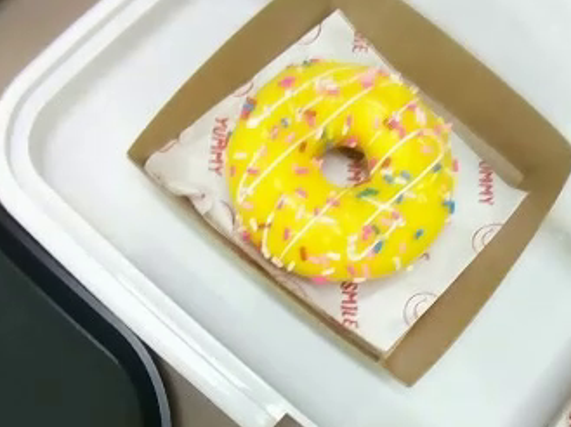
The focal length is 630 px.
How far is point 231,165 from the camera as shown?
23.9cm

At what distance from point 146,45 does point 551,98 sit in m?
0.20

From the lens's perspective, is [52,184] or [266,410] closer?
[266,410]

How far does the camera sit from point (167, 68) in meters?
0.28

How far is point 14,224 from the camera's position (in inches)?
9.99

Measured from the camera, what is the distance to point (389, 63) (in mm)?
281

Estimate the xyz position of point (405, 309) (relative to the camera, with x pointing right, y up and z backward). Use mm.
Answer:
(50, -40, -254)

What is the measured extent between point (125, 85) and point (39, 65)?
0.134 ft

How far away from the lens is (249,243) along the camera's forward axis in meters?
0.24

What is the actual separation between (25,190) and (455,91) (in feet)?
0.62

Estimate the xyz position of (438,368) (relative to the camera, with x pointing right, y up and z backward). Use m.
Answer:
(0.064, -0.065, -0.251)

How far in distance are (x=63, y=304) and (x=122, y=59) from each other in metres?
0.11

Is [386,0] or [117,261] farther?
[386,0]

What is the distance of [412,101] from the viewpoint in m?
0.25

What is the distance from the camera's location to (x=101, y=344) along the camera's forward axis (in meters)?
0.25

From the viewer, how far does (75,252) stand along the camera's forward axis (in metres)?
0.24

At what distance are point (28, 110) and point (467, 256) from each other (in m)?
0.20

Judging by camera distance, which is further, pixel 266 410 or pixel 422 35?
pixel 422 35

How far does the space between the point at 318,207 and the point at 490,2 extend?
0.546 feet

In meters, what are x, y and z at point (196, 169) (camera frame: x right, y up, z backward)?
(-0.036, 0.018, -0.254)

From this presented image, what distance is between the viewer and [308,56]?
28.0cm
